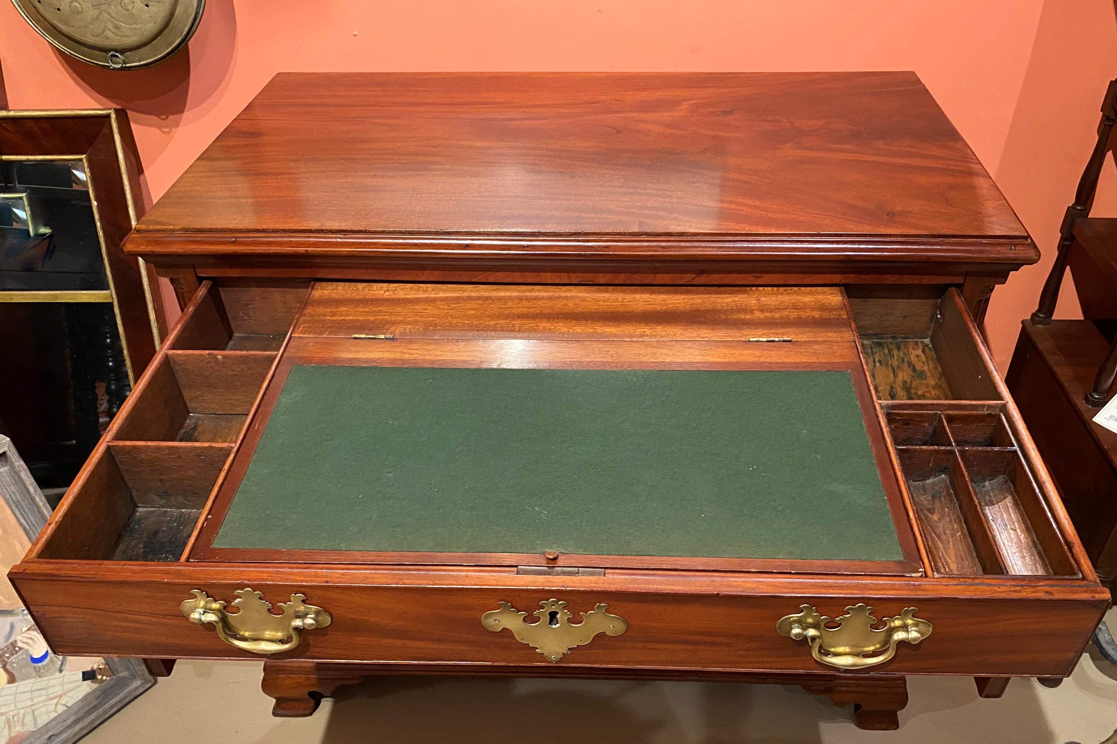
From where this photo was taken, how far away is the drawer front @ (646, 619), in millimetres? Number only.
806
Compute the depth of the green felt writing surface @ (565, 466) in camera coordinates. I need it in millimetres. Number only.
877
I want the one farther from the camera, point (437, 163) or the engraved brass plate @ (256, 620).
point (437, 163)
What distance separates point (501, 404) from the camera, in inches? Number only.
36.7
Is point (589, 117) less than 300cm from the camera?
Yes.
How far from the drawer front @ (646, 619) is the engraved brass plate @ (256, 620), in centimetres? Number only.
30.2
